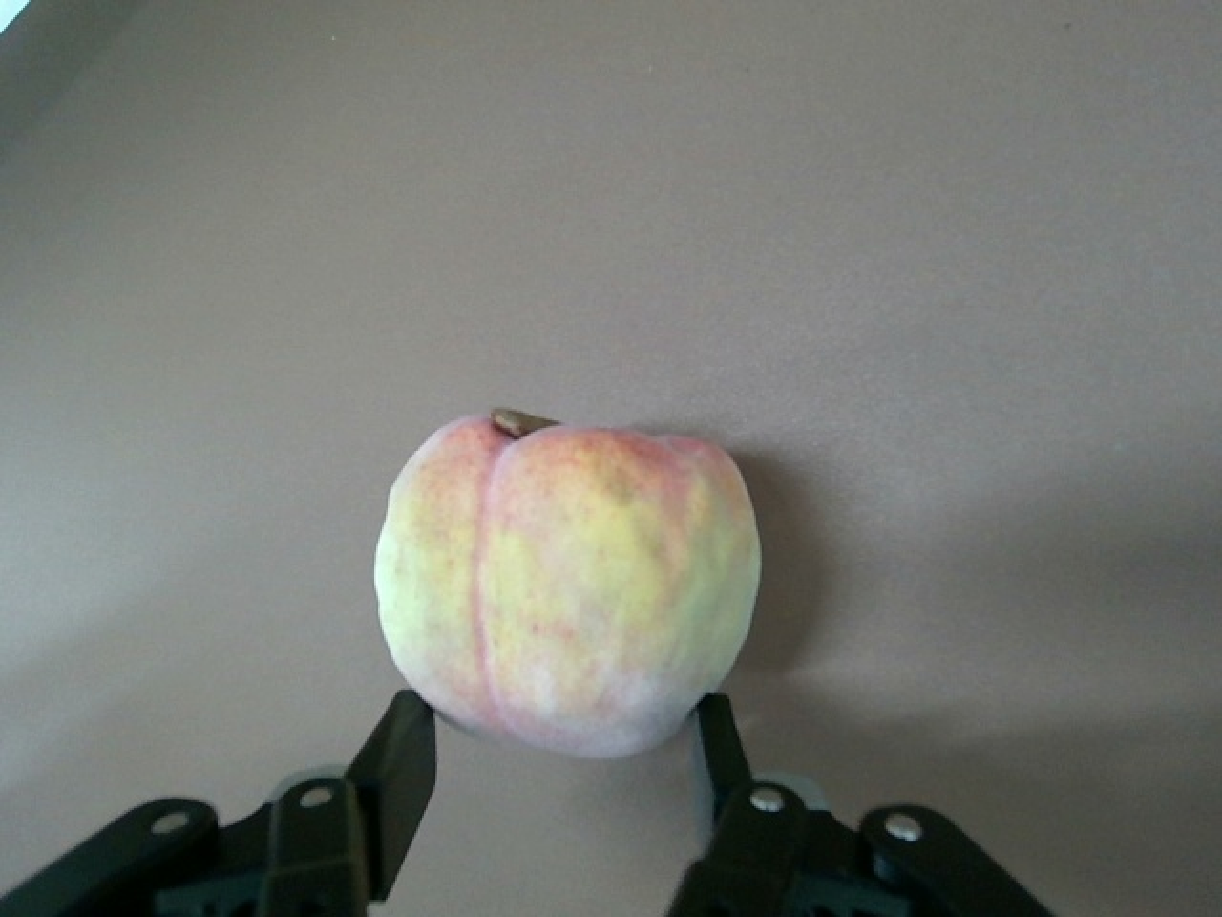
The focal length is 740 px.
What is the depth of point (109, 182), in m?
0.297
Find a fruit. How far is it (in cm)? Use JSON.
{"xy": [566, 572], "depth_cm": 12.5}
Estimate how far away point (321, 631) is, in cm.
23.5
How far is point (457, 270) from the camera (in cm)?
22.0
